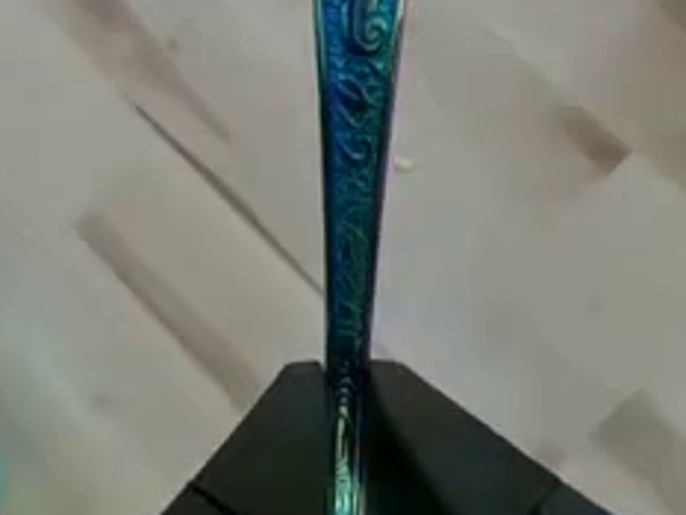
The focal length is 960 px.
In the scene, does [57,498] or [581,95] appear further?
[57,498]

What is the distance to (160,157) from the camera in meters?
0.304

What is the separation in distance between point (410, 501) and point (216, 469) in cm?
1.7

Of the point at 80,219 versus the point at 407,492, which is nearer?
the point at 407,492

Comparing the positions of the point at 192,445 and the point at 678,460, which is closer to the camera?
the point at 678,460

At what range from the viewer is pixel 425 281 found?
0.936 ft

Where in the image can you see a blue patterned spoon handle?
(340, 54)

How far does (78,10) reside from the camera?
1.010 feet

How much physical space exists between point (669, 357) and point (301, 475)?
0.214m

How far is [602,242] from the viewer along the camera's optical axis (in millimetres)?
271

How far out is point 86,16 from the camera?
12.10 inches

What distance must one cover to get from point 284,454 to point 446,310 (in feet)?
0.680

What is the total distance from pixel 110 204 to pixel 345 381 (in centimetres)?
22.4

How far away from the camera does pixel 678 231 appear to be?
0.872 feet

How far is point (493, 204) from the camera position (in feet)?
0.913

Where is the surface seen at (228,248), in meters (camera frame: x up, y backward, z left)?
(0.003, -0.301, 0.037)

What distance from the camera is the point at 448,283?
11.16 inches

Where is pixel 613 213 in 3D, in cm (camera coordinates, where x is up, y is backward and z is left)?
(1.2, -27.0, -7.4)
